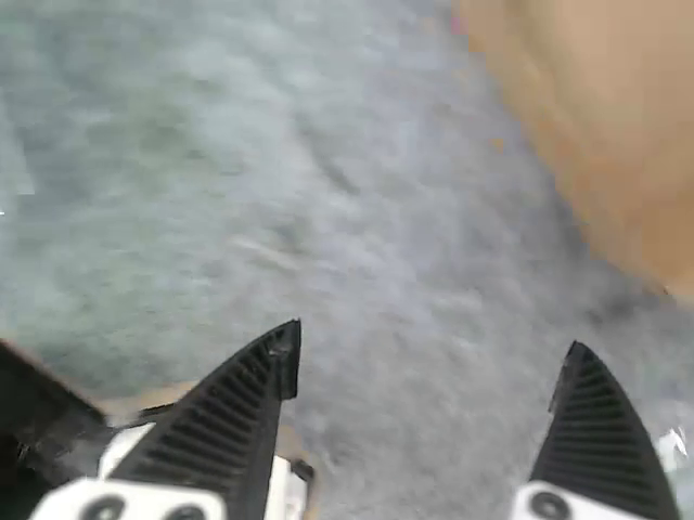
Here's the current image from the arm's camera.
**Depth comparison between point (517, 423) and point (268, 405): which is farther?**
point (517, 423)

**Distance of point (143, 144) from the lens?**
approx. 20.8 cm

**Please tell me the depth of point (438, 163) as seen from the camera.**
approx. 21.5 cm

